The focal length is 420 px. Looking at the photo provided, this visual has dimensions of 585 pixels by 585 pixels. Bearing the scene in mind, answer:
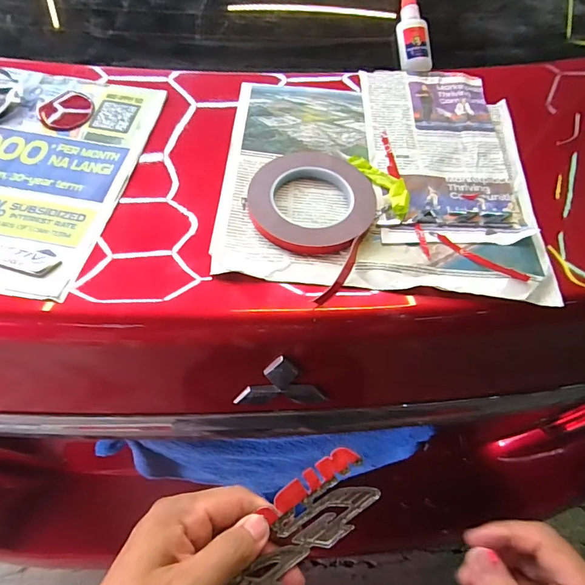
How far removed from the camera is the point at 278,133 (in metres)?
0.476

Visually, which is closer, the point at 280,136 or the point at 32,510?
the point at 280,136

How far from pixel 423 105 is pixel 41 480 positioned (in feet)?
2.602

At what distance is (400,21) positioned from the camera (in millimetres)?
557

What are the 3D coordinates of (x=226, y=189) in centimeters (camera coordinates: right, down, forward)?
(-6.7, -10.4, 43.0)

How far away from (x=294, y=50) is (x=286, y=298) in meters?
0.372

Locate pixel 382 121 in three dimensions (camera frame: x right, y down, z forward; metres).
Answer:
(0.104, -0.199, 0.494)

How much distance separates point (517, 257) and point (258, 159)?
0.276 metres

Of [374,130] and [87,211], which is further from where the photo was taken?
[374,130]

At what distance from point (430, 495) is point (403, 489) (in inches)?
2.00

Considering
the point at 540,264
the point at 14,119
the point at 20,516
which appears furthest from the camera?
the point at 20,516

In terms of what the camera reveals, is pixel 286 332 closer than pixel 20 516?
Yes

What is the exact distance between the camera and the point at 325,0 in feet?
1.858

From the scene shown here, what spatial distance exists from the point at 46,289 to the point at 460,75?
1.750ft

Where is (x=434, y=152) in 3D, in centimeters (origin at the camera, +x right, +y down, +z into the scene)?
(16.0, -15.7, 47.8)

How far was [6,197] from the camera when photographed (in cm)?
41.6

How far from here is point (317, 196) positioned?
0.433 metres

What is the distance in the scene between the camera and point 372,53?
562 millimetres

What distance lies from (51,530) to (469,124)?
2.876 feet

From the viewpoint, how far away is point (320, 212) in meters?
0.422

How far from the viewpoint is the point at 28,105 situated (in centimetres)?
48.0

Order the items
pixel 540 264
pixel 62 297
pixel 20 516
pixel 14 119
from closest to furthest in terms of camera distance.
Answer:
pixel 62 297 < pixel 540 264 < pixel 14 119 < pixel 20 516

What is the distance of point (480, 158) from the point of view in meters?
0.480
